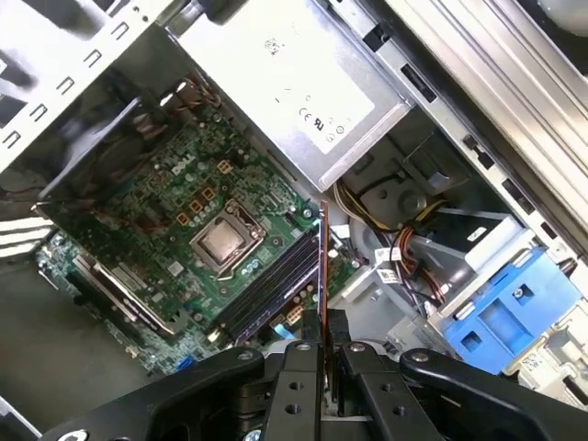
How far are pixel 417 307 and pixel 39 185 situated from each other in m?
0.284

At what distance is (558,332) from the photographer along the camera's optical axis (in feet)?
0.771

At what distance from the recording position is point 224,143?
14.35 inches

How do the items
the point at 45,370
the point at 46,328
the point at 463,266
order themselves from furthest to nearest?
the point at 46,328 > the point at 45,370 > the point at 463,266

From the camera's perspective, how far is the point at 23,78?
35.8 centimetres

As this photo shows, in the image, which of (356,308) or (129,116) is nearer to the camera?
(129,116)

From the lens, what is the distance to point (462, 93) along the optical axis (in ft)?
0.686

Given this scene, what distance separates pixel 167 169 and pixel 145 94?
0.123 m

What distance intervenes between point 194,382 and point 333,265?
290mm

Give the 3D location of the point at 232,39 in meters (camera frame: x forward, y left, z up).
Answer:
(0.218, 0.037, 0.112)

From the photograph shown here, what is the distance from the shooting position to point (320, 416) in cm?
8.5

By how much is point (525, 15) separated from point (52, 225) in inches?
20.72

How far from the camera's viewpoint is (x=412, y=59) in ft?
0.690

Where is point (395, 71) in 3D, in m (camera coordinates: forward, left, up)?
(0.212, -0.059, 0.090)

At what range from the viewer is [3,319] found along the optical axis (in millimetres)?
299

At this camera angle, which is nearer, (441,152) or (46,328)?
(441,152)

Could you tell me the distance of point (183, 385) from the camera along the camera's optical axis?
0.093 m

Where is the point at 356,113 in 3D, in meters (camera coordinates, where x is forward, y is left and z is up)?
(0.223, -0.038, 0.068)

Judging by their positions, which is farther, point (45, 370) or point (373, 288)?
point (373, 288)

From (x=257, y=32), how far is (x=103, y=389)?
322 millimetres

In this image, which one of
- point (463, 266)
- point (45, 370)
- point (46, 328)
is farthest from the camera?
point (46, 328)

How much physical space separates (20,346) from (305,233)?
26.1 cm

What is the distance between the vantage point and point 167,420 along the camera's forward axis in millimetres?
85
